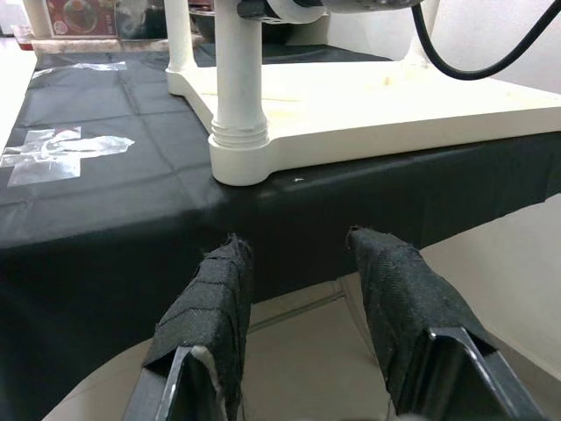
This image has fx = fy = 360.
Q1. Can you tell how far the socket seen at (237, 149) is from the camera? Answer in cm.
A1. 30.2 cm

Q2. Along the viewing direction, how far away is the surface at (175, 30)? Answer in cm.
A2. 54.4 cm

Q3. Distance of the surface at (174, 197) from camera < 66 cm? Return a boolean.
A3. true

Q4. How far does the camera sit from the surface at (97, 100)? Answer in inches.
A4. 21.4 in

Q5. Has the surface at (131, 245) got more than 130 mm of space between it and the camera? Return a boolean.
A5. true

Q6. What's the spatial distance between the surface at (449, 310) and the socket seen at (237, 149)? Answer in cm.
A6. 25.7 cm

